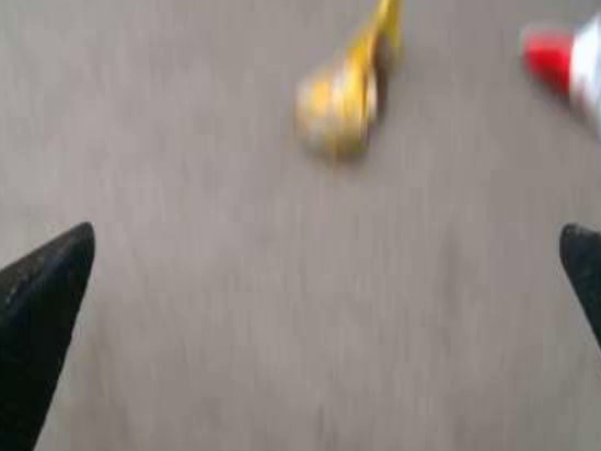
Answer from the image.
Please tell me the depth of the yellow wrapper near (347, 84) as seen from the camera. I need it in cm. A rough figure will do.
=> The range from the camera to the yellow wrapper near (347, 84) is 45 cm.
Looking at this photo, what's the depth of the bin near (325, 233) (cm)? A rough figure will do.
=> In camera coordinates, the bin near (325, 233) has a depth of 39 cm.
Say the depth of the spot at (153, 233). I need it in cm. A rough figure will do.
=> From the lens, the spot at (153, 233) is about 38 cm away.
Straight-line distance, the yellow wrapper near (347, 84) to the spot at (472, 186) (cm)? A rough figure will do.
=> Measured in 3D, the distance from the yellow wrapper near (347, 84) to the spot at (472, 186) is 12 cm.
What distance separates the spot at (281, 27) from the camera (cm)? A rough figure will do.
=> As far as I can tell, the spot at (281, 27) is 54 cm from the camera.
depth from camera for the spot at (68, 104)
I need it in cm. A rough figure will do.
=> The depth of the spot at (68, 104) is 46 cm.
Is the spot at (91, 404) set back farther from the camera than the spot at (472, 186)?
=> no
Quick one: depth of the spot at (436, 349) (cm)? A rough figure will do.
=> The camera is separated from the spot at (436, 349) by 33 cm.
